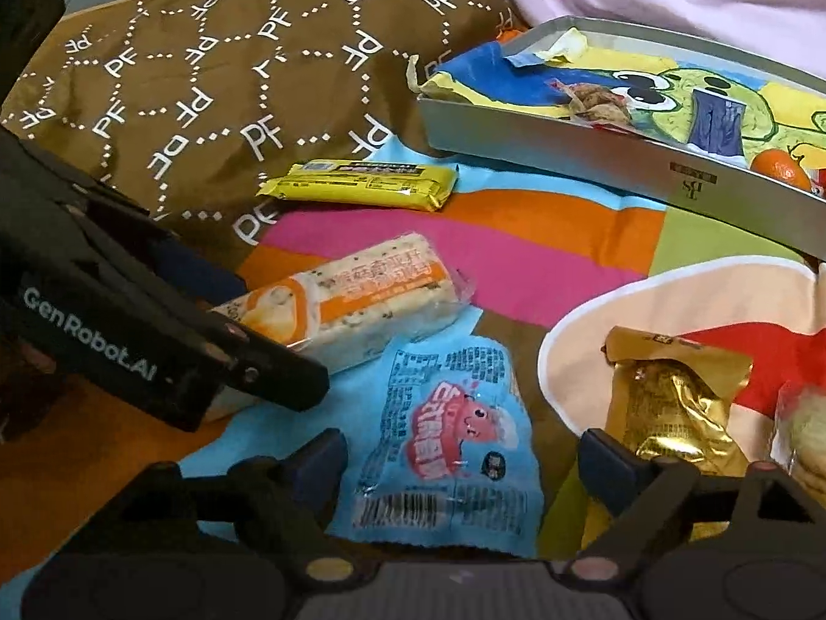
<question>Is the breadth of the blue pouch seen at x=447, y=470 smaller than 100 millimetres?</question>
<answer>yep</answer>
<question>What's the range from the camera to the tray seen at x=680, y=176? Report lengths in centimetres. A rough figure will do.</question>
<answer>approx. 19 centimetres</answer>
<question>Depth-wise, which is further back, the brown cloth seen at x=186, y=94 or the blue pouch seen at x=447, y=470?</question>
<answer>the brown cloth</answer>
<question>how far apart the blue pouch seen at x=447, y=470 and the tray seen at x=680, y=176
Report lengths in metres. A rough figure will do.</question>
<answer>approx. 0.17 metres</answer>
